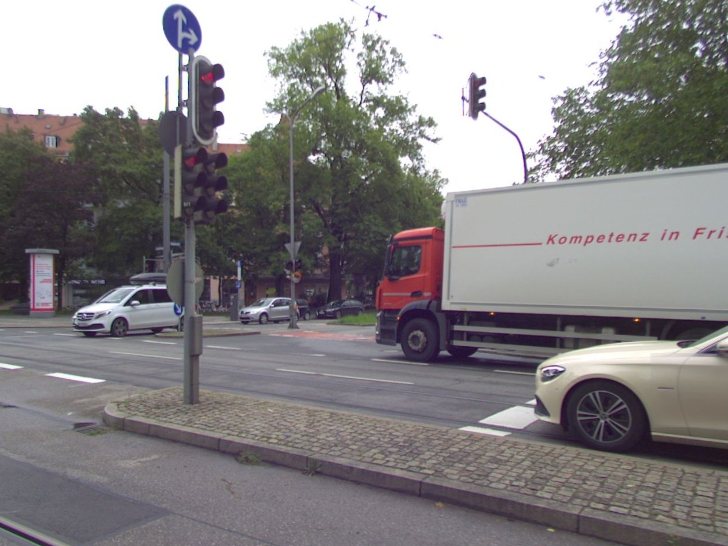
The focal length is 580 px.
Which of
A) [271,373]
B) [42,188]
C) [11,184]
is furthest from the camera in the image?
[11,184]

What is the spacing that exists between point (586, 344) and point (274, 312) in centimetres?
2783

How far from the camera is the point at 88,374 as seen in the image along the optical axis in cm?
1000

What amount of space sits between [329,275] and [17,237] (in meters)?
32.6

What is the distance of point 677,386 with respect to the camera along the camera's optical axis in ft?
17.2

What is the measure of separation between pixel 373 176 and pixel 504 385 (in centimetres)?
3611

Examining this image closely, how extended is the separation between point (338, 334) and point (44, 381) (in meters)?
14.1

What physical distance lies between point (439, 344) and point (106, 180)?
34897mm

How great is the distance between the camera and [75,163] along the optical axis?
40.2 metres

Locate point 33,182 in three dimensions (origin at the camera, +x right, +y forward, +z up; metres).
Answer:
(-23.15, 38.92, 6.22)

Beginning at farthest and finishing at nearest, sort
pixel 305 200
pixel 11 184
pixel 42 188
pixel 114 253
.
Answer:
pixel 305 200, pixel 11 184, pixel 114 253, pixel 42 188

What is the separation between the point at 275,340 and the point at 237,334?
9.47 ft

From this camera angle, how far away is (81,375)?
10.1m

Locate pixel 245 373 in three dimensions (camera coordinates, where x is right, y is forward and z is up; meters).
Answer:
(-2.17, 10.35, -1.79)

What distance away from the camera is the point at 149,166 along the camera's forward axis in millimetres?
42150

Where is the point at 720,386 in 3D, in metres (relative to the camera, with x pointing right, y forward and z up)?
(2.95, 5.05, -0.93)

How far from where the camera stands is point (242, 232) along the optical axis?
159 feet

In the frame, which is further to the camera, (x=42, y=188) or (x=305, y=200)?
(x=305, y=200)

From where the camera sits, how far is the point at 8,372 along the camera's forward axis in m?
10.5

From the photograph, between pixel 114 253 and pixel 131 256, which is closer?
pixel 114 253

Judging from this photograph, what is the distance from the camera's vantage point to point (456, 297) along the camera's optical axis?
12464mm

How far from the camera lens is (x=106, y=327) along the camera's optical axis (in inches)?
801

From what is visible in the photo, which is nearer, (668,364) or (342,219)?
(668,364)
